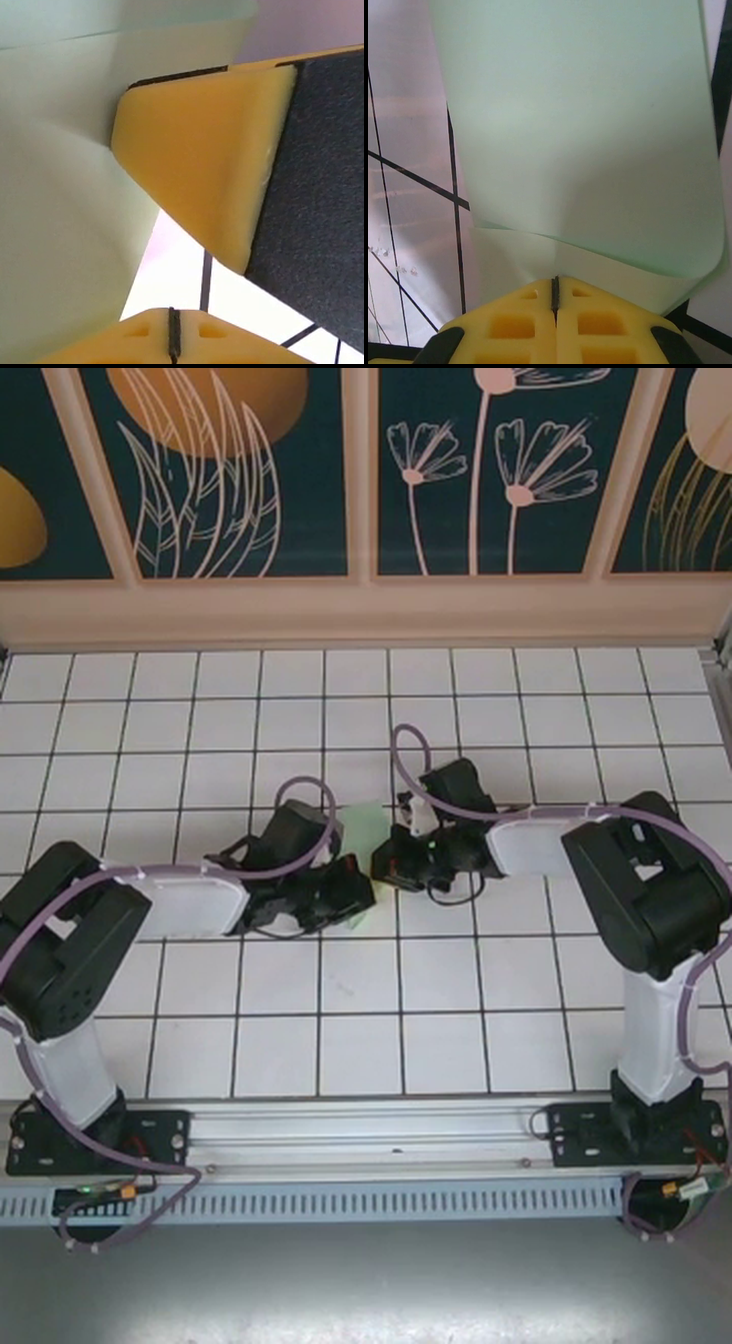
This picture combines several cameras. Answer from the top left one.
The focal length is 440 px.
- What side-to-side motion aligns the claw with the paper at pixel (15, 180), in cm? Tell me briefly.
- Maybe 3.0 centimeters left.
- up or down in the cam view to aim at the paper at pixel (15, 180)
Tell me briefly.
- Up from the camera's view.
